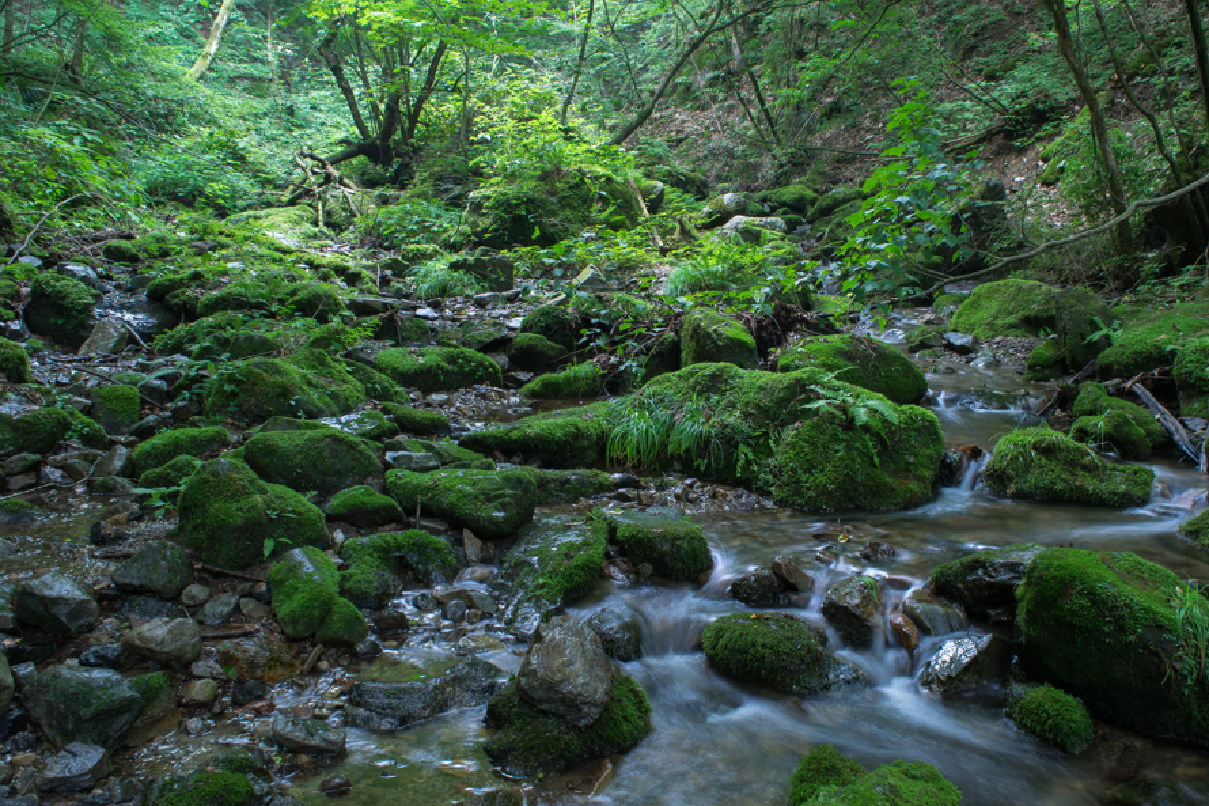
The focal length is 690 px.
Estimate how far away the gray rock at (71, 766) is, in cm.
241.2
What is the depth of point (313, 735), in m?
2.789
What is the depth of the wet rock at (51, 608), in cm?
309.6
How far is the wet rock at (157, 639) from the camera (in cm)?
309.2
